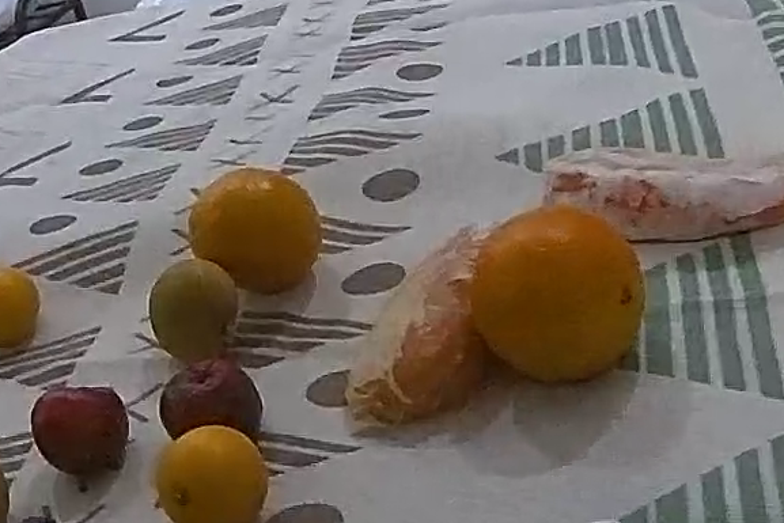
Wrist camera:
Question: If objects are stored in an array ordered by image column, with index 0 at the left, which gets index 0: the small orange @ (557, 287) or the small yellow fruit @ (209, 477)?
Answer: the small yellow fruit

Question: If I stand where the camera is, which way do I move my hand to go from the small orange @ (557, 287) to the small yellow fruit @ (209, 477), right or left?
Answer: left

Question: Which has less clearance from the photo's bottom edge, the small yellow fruit @ (209, 477) or the small orange @ (557, 287)?
Answer: the small yellow fruit

